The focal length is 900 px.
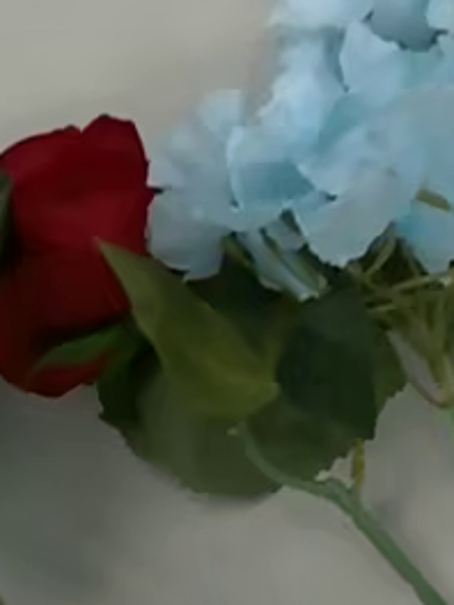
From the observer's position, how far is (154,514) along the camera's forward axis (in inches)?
12.25

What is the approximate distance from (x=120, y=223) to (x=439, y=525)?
16.0cm

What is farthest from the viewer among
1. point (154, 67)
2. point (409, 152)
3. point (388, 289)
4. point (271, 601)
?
point (154, 67)

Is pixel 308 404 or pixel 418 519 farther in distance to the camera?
pixel 418 519

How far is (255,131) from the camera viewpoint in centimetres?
25.0

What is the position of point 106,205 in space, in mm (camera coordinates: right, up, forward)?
(-35, 29, 265)

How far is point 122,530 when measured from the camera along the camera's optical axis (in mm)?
308

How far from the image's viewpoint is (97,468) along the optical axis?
12.31 inches

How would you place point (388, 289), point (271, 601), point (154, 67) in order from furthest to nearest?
point (154, 67) > point (271, 601) > point (388, 289)

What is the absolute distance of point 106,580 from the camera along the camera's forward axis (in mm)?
303

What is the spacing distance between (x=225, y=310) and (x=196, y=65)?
12.6 centimetres

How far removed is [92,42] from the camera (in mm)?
360

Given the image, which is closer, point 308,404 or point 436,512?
point 308,404

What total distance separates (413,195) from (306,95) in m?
0.05

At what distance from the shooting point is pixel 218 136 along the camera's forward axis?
0.25 metres

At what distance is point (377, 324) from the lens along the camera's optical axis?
10.84 inches

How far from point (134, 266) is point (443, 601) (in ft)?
0.54

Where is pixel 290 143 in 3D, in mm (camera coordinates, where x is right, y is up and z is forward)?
(18, 44, 247)

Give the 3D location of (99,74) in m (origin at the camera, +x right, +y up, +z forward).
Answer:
(-0.051, 0.091, 0.356)

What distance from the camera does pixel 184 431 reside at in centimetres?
29.6

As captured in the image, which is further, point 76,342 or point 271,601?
point 271,601

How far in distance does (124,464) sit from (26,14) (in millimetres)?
183

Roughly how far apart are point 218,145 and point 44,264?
2.40 inches
